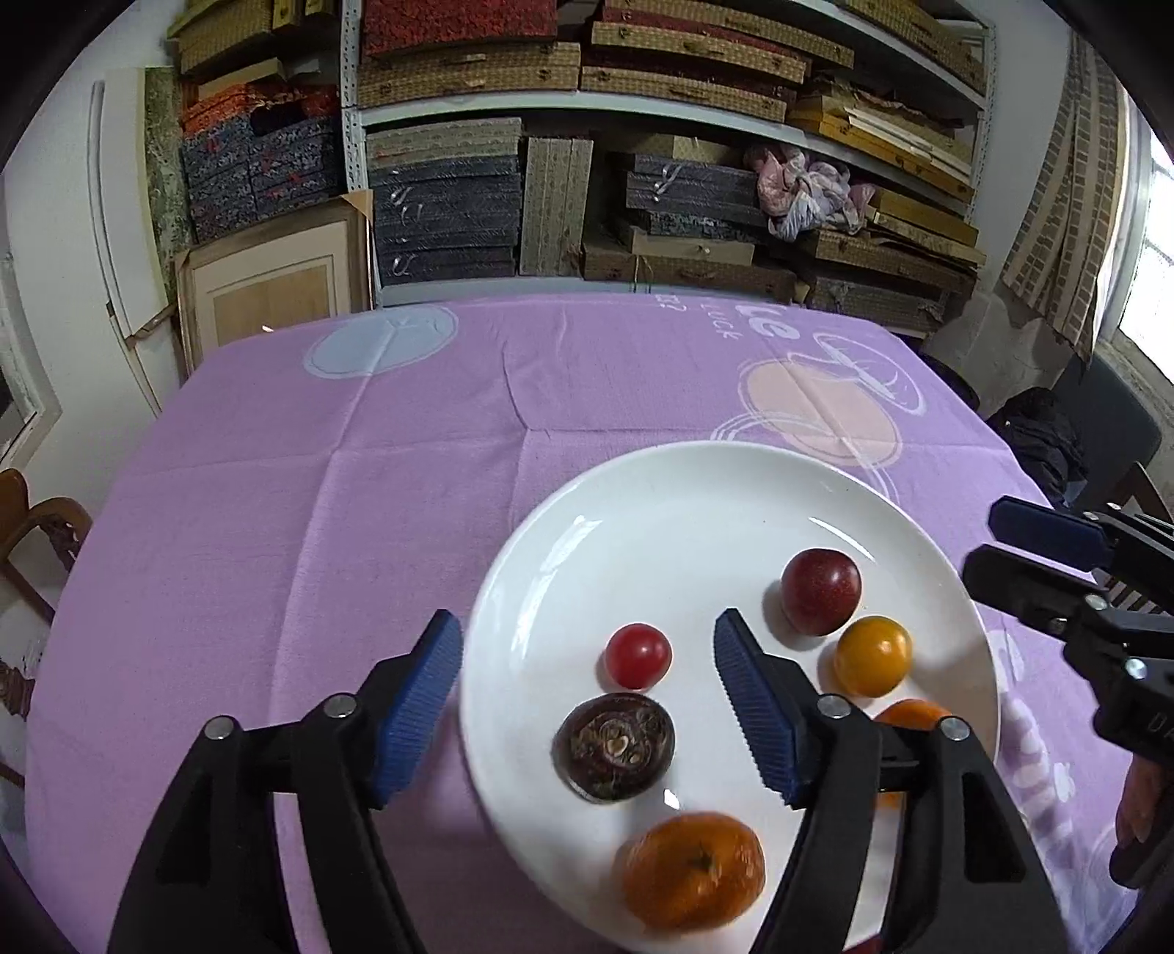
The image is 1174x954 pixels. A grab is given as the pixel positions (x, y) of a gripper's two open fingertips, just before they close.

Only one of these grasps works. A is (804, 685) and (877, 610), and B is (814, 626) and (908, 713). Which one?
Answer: A

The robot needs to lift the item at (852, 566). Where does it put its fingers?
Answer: [[805, 682], [866, 604]]

